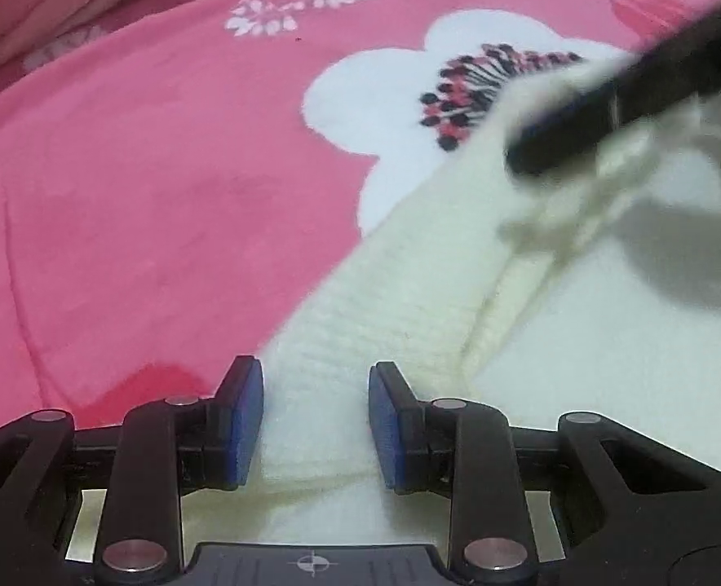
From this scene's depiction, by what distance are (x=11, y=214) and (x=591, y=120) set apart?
0.253m

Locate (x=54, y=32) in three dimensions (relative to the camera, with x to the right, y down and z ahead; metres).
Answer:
(-0.218, -0.183, 0.370)

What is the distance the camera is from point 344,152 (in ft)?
0.898

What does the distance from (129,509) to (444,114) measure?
259 mm

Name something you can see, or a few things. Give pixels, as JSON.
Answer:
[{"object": "cream sweater", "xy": [681, 336]}]

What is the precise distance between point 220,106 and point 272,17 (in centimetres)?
12.5

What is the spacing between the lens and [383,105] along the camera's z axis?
0.301 meters

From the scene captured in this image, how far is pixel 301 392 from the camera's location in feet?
0.512

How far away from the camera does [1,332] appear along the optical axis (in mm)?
208

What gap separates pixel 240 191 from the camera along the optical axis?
0.258 metres

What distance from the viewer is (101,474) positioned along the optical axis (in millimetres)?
89

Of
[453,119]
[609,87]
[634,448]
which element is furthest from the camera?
[453,119]

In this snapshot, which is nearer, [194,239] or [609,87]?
[609,87]

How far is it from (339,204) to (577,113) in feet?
0.372

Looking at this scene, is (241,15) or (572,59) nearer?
(572,59)

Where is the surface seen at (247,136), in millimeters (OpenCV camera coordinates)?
(-54, -75, 286)

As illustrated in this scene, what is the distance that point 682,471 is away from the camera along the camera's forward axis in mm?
81

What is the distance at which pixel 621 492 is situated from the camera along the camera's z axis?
75 mm
